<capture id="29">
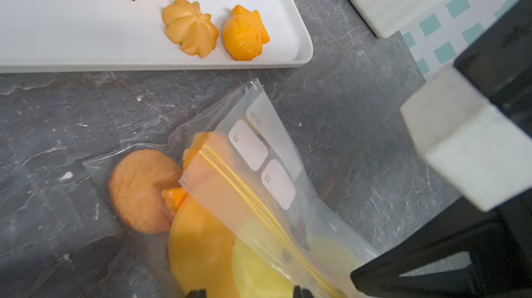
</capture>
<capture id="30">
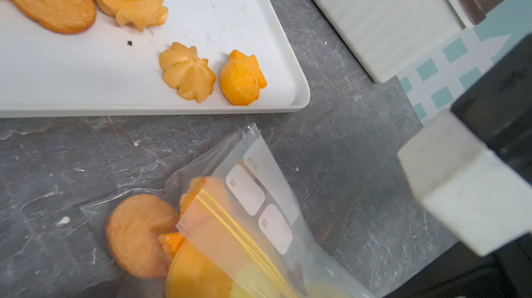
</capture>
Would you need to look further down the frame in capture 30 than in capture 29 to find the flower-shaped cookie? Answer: yes
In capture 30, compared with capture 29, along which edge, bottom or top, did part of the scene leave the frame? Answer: bottom
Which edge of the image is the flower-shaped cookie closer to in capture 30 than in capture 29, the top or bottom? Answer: bottom
